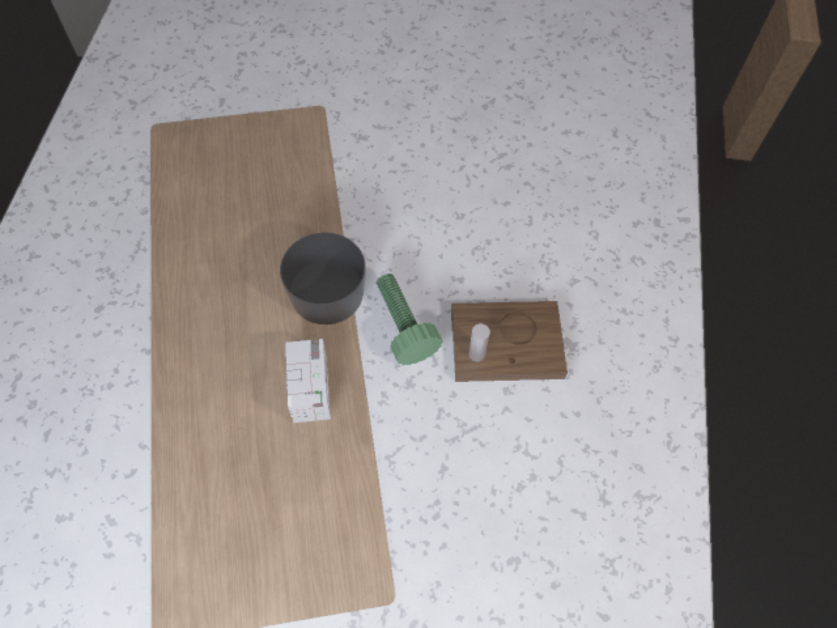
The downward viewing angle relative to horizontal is 61°.
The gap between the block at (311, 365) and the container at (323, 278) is 0.032 metres.
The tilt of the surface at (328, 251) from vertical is 6°.
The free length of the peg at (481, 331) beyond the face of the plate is 0.046 metres.
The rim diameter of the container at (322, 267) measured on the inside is 0.080 metres.
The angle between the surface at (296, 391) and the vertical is 90°.
